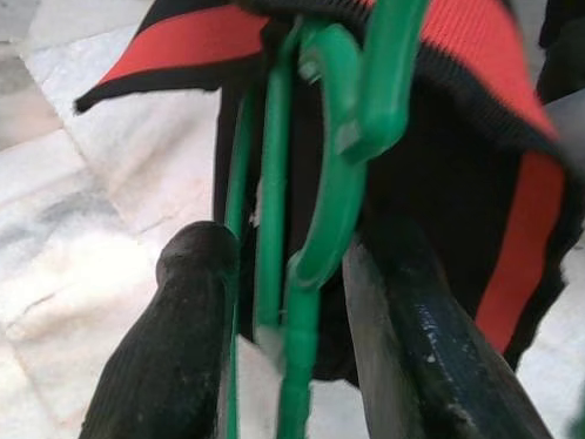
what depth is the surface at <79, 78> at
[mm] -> Approximately 991 mm.
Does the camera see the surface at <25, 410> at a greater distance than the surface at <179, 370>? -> Yes
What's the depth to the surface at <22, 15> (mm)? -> Around 1052 mm.
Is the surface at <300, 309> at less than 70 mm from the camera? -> No
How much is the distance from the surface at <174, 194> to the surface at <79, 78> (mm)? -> Around 360 mm.
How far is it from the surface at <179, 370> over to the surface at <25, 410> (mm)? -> Somewhere around 868 mm.
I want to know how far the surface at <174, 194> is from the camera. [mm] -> Its depth is about 910 mm.
